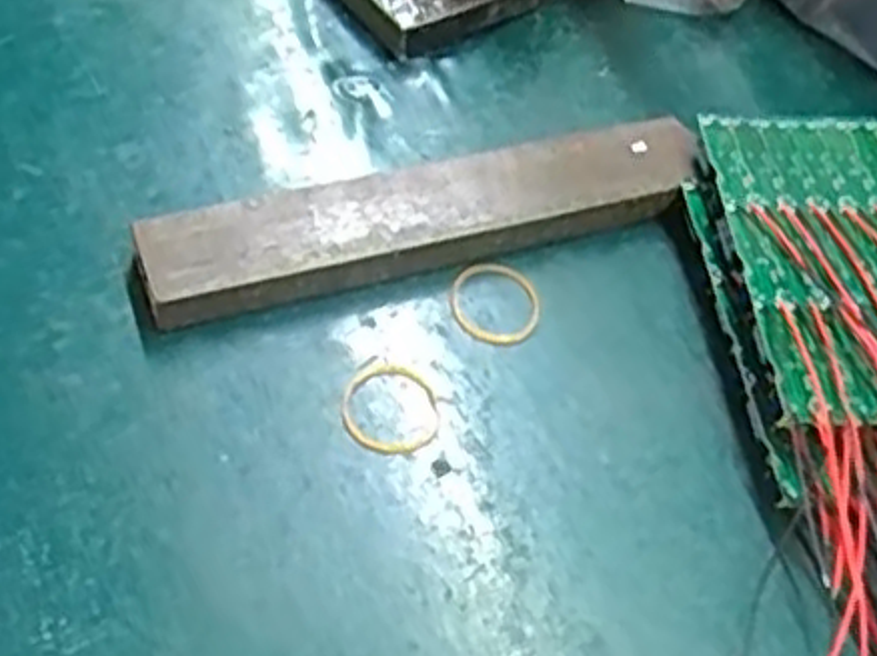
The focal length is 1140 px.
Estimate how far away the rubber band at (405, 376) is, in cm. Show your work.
Edge pixels: (340, 412), (440, 412)
Physical size ≈ 3.1 cm
Size in the image = 440 − 340 = 100 px
Depth = focal length × physical size ÷ size in the image = 1140 × 3.1 ÷ 100 = 35.3 cm
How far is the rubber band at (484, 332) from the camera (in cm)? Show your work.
Edge pixels: (449, 304), (541, 304)
Physical size ≈ 3.0 cm
Size in the image = 541 − 449 = 92 px
Depth = focal length × physical size ÷ size in the image = 1140 × 3.0 ÷ 92 = 37.2 cm
